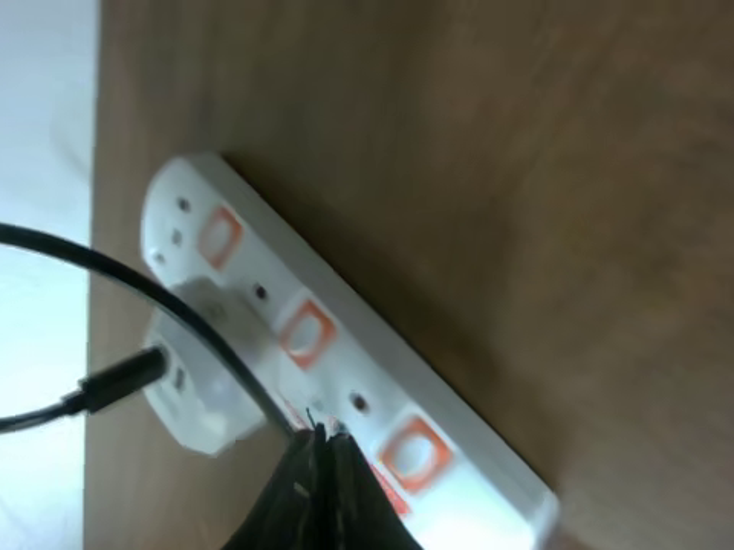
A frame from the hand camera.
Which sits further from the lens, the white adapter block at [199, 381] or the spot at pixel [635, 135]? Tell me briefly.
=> My answer is the white adapter block at [199, 381].
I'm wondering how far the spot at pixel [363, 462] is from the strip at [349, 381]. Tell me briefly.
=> It comes to 90 mm.
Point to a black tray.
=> I'd need a view that shows the black tray, and this one doesn't.
